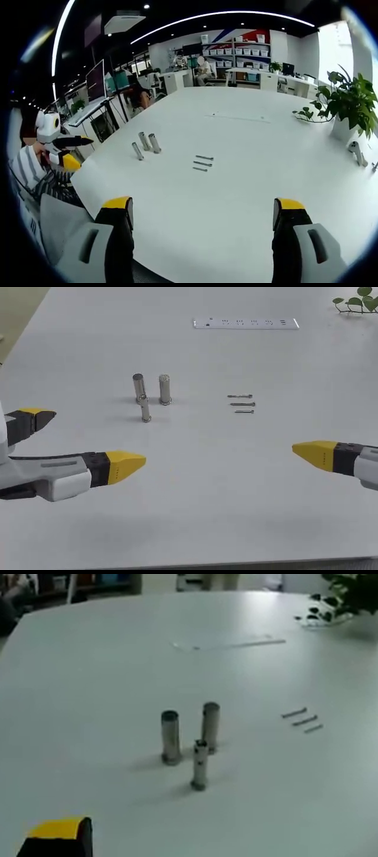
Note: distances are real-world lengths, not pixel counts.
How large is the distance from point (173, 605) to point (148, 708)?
1.958 feet

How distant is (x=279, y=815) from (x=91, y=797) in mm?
200

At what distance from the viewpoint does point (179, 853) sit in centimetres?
21.9

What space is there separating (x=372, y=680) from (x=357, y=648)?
222 millimetres

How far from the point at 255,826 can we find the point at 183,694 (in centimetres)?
24.4

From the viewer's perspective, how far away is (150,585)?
8.923 ft

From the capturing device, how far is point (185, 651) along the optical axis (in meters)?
0.56

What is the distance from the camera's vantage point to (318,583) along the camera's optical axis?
4.980 ft

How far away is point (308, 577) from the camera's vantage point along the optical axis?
58.71 inches

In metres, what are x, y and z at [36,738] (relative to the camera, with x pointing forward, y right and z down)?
(0.329, -0.217, 0.034)

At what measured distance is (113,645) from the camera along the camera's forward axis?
1.904 ft

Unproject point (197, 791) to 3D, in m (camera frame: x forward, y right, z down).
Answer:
(0.277, 0.007, 0.081)

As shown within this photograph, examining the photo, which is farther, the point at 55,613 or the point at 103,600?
the point at 103,600

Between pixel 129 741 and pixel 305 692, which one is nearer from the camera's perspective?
pixel 129 741

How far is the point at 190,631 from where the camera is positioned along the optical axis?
0.66 meters

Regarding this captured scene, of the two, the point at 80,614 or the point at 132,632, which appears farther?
the point at 80,614

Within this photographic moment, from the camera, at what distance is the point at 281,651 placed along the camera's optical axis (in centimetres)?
59.1

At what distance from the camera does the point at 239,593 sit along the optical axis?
112.0cm

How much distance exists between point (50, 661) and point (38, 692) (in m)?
0.13

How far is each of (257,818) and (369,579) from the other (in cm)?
88.3

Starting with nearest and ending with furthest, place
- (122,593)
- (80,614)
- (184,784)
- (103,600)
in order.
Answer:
1. (184,784)
2. (80,614)
3. (103,600)
4. (122,593)

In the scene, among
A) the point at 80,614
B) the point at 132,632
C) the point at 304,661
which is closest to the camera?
the point at 304,661

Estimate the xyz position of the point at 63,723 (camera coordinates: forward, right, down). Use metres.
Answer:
(0.358, -0.186, 0.013)
